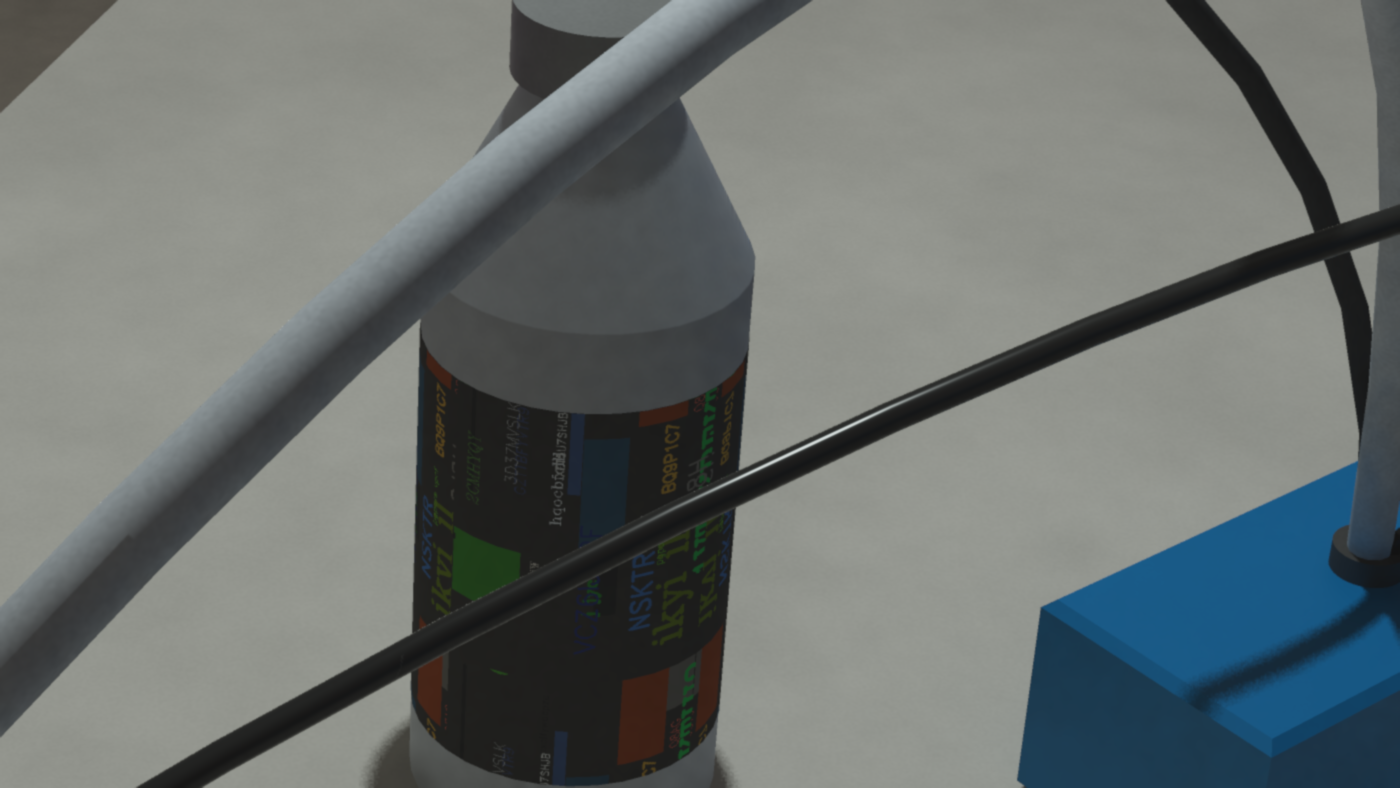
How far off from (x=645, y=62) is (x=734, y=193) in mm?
505

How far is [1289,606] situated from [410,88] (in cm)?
33.9

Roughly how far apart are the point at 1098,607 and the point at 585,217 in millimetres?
127

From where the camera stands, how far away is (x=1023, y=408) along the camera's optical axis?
2.518 feet

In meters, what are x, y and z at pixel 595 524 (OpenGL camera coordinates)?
(-0.018, -0.022, -0.585)

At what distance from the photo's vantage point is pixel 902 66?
0.918 metres

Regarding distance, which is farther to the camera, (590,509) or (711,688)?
(711,688)

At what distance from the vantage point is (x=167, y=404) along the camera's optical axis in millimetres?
746

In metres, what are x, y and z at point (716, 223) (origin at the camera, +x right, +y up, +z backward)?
(0.003, 0.029, -0.578)

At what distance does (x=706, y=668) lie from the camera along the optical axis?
0.618 m

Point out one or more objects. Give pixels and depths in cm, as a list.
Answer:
- bottle (579, 447): 57.7 cm

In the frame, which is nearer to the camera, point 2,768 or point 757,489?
point 757,489

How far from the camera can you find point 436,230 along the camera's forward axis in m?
0.330

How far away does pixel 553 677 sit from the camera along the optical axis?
601 mm

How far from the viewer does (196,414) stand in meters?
0.322

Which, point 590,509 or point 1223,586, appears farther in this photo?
point 1223,586

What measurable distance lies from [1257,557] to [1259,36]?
339 mm

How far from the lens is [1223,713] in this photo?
23.53 inches
